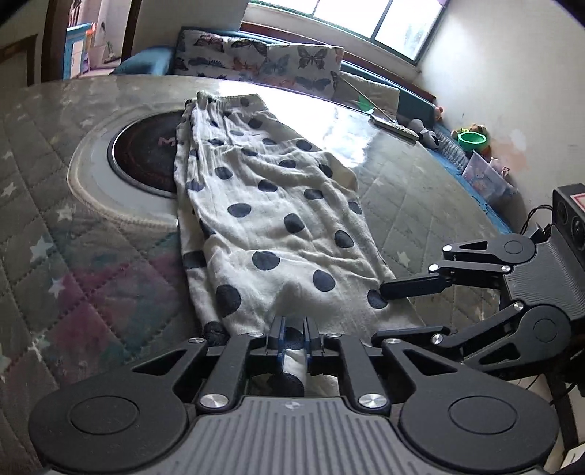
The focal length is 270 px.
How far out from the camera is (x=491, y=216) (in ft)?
4.91

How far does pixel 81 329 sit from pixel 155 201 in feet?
0.44

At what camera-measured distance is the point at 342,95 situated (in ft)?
5.75

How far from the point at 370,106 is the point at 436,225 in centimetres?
177.8

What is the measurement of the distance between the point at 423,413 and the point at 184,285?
16.7 cm

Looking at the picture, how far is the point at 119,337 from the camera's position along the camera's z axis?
0.14 m

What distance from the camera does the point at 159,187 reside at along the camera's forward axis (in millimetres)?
235

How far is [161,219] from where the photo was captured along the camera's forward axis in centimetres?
20.9

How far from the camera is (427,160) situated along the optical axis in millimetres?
597

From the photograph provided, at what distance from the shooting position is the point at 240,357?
8.2 centimetres

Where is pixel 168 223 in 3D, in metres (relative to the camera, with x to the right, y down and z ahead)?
(-0.104, -0.028, 0.208)

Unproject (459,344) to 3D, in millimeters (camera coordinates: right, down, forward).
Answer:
(97, 51, 132)

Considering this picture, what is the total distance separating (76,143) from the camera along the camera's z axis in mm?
233

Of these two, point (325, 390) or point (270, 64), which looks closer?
point (325, 390)

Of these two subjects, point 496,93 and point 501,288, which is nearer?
point 501,288

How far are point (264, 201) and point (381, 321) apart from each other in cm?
14.8

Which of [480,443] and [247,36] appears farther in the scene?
[247,36]

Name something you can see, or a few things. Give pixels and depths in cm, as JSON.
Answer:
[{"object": "round recessed burner", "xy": [146, 154], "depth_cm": 26.4}, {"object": "table", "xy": [91, 234], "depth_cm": 17.3}, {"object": "butterfly cushion", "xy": [256, 59], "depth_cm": 143.2}]
